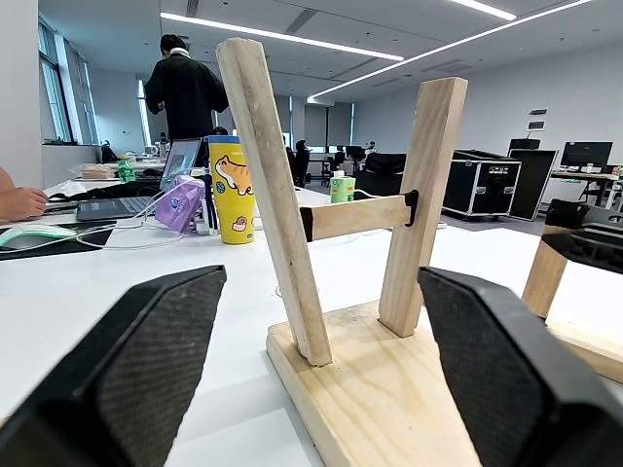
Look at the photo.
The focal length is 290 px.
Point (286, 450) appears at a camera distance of 0.182 metres.
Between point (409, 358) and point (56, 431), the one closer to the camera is point (56, 431).
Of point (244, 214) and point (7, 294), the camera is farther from point (244, 214).
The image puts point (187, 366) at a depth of 0.075 metres.
